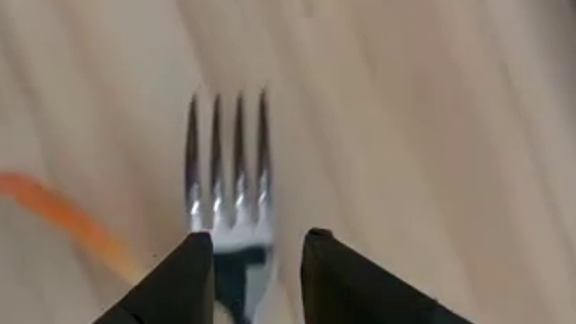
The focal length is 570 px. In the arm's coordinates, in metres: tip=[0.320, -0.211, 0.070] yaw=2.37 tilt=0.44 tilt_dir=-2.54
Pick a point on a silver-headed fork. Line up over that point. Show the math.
Silver-headed fork: pixel (231, 217)
Where the gripper would land: (226, 231)
Offset right in the image ≈ 0.002 m
Offset up in the image ≈ 0.004 m
Image right, in the arm's axes = (cos(yaw), sin(yaw)) = (cos(2.37), sin(2.37)) = (-0.717, 0.697)
Image up, in the arm's axes = (-sin(yaw), cos(yaw)) = (-0.697, -0.717)
Move = offset right × image right + offset up × image up = 0.002 × (-0.717, 0.697) + 0.004 × (-0.697, -0.717) = (-0.004, -0.001) m
Goal = tip + move = (0.320, -0.211) + (-0.004, -0.001) = (0.316, -0.212) m
Distance to move = √((-0.004)² + (-0.001)²) = 0.004 m
Already lined up (within 0.02 m)? 0.004 < 0.02, so yes
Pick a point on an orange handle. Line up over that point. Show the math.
Orange handle: pixel (59, 215)
Where the gripper would land: (226, 231)
Offset right in the image ≈ -0.051 m
Offset up in the image ≈ 0.005 m
Image right, in the arm's axes = (cos(yaw), sin(yaw)) = (cos(2.37), sin(2.37)) = (-0.717, 0.697)
Image up, in the arm's axes = (-sin(yaw), cos(yaw)) = (-0.697, -0.717)
Move = offset right × image right + offset up × image up = -0.051 × (-0.717, 0.697) + 0.005 × (-0.697, -0.717) = (0.033, -0.039) m
Goal = tip + move = (0.320, -0.211) + (0.033, -0.039) = (0.353, -0.250) m
Distance to move = √(0.033² + (-0.039)²) = 0.051 m
Already lined up (within 0.02 m)? 0.051 ≥ 0.02, so no
